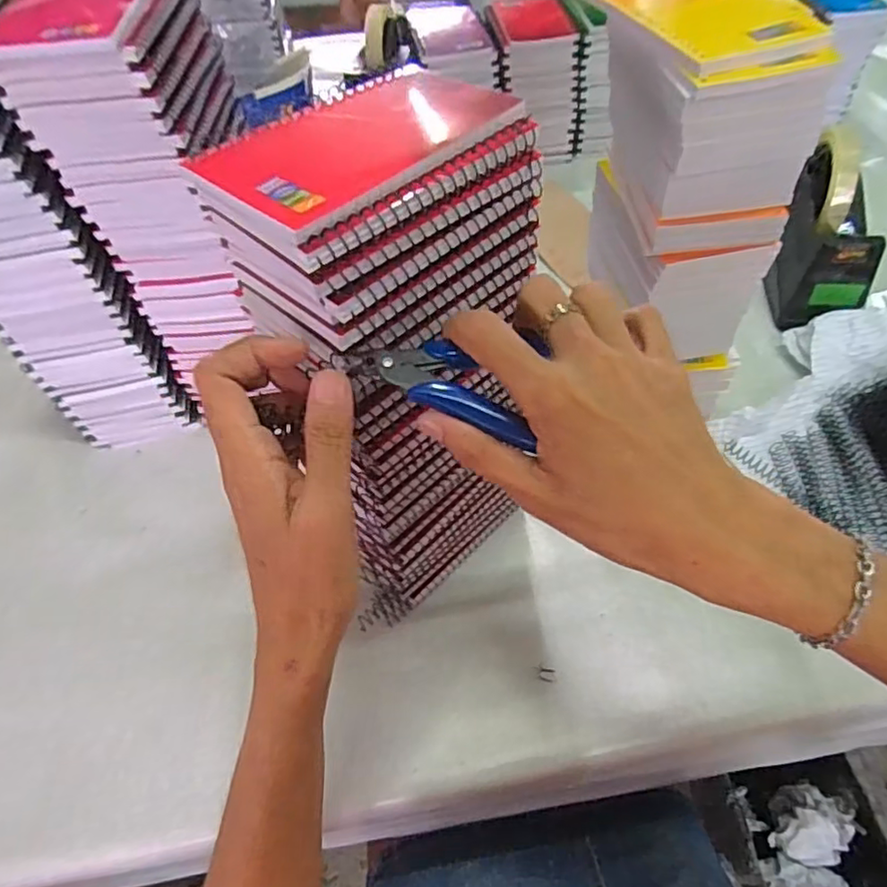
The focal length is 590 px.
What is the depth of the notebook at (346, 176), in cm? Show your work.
Endpoints: (236, 223), (501, 91)
Actual span ≈ 12.7 cm
Span in the image = √((501 − 236)² + (223 − 91)²) = 296 px
Distance = focal length × actual span ÷ span in the image = 590 × 12.7 ÷ 296 = 25.3 cm
